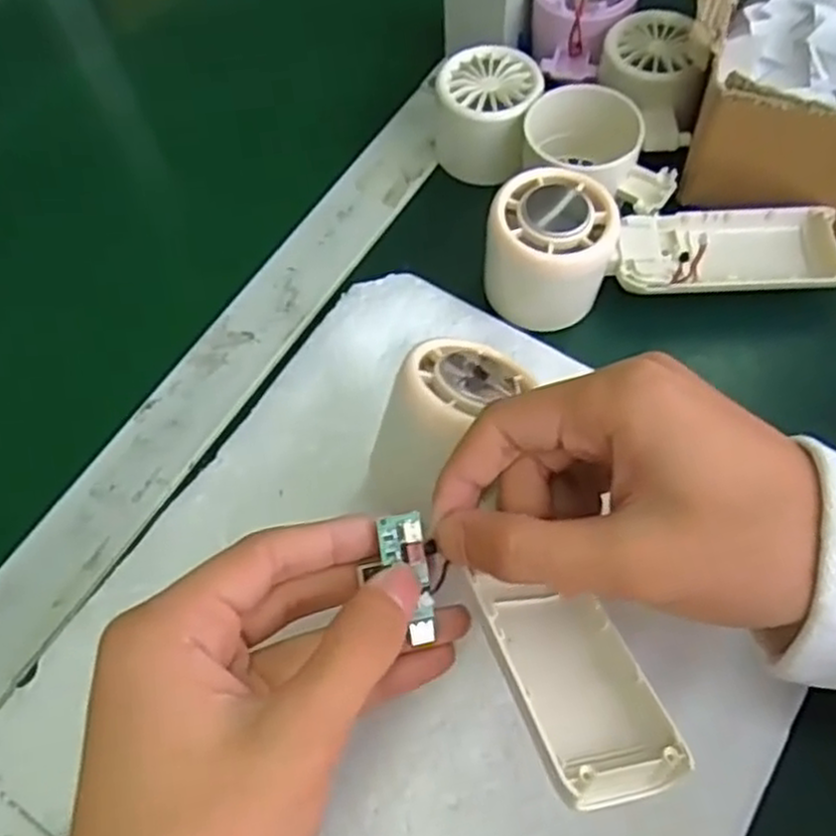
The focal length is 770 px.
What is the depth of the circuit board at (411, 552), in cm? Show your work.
Opposite edges: (397, 515), (417, 647)
True size ≈ 4.2 cm
Apparent size = √((417 − 397)² + (647 − 515)²) = 134 px
Depth = focal length × true size / apparent size = 770 × 4.2 / 134 = 24.1 cm
